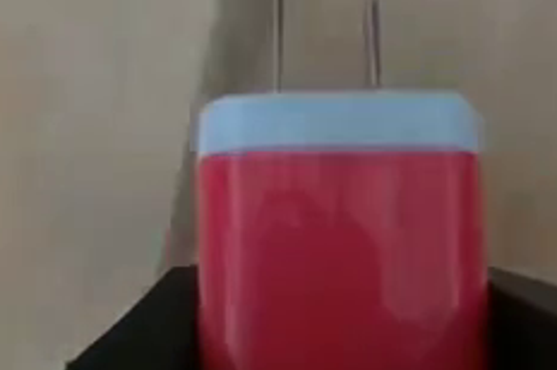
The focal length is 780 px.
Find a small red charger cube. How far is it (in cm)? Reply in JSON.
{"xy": [337, 171], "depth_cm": 8.3}
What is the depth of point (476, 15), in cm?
11.2
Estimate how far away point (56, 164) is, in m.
0.121
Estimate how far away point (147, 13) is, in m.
0.117
